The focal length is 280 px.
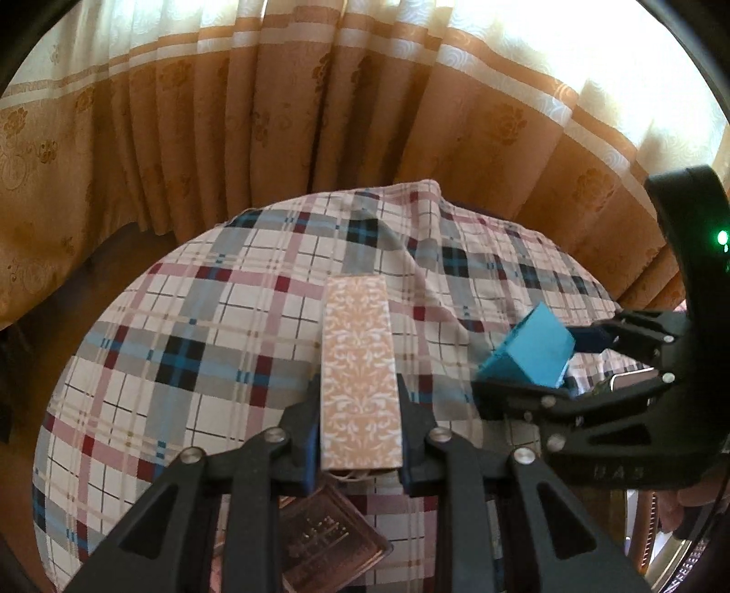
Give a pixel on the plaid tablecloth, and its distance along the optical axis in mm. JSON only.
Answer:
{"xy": [182, 319], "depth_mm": 121}

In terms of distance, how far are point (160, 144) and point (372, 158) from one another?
569mm

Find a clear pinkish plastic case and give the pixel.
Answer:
[328, 543]

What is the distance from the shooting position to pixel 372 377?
0.09 metres

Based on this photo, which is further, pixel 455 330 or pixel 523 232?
pixel 523 232

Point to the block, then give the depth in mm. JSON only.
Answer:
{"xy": [524, 351], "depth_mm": 126}

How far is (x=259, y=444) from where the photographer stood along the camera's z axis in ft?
0.23

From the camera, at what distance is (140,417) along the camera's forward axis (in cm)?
9.0

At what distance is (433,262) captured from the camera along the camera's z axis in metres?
0.19

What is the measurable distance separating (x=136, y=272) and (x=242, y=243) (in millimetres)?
917

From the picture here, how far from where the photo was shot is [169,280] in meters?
0.13

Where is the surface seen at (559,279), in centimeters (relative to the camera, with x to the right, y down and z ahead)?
(19.4, -3.1, 21.6)

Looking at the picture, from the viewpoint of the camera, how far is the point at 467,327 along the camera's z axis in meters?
0.17

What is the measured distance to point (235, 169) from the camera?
50.7cm

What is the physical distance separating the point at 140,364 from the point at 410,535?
0.483 ft

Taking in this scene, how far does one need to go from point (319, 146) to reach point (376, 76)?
0.17m

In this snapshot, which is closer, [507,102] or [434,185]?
[434,185]

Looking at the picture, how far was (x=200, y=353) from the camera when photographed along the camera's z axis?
0.12 meters

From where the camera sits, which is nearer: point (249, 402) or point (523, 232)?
point (249, 402)

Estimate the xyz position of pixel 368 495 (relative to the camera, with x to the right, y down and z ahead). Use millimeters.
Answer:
(5, 79, 102)
